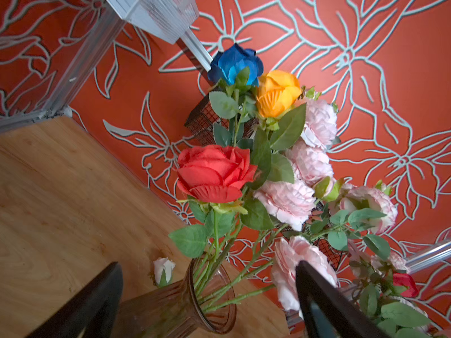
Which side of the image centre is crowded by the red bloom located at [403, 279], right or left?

Right

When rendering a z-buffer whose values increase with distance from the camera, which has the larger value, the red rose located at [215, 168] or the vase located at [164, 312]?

The vase

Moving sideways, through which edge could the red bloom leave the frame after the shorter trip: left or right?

Right

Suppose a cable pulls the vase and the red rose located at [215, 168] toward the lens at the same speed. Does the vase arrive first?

No

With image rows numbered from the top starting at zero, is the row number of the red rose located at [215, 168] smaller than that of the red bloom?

Yes

